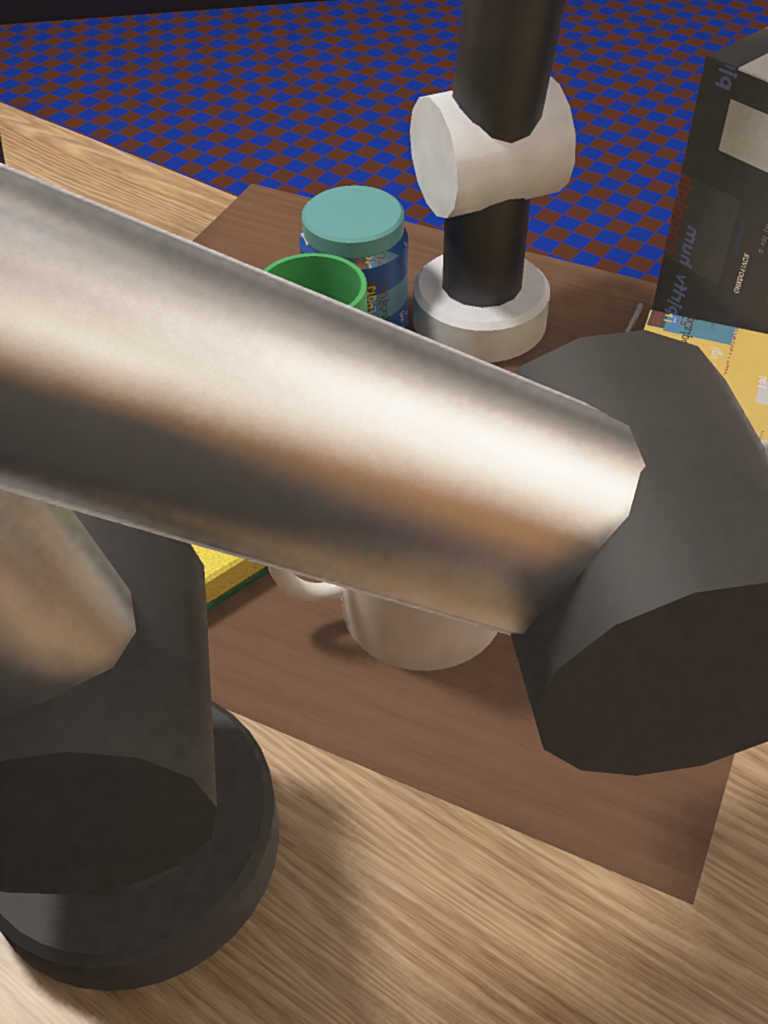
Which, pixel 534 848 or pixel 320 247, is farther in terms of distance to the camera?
pixel 320 247

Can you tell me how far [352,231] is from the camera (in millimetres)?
664

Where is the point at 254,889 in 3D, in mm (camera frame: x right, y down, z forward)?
(-56, 163, 457)

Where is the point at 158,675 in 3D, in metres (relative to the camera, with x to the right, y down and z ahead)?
(-0.078, 0.056, 0.364)

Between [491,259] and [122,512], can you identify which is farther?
[491,259]

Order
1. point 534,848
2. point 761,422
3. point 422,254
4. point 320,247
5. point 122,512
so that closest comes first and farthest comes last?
point 122,512 < point 534,848 < point 761,422 < point 320,247 < point 422,254

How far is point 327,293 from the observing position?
2.167 feet

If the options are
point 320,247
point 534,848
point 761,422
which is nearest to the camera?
point 534,848

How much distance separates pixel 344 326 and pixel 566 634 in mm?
106

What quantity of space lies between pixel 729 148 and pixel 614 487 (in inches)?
14.72

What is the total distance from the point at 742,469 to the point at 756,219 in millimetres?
343

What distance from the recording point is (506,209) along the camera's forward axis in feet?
2.15

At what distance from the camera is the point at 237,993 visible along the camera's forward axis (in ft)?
1.47

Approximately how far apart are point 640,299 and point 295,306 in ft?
1.80

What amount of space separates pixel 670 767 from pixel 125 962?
23.2 cm

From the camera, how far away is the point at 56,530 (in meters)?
0.32

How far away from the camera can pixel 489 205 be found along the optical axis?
0.65m

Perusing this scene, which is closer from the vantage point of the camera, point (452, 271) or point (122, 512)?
point (122, 512)

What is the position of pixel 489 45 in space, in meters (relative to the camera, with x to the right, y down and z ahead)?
(0.057, -0.251, 0.570)

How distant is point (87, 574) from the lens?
340mm

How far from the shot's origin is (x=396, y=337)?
28.9 cm

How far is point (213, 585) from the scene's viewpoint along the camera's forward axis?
0.57 meters

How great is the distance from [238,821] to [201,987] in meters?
0.07
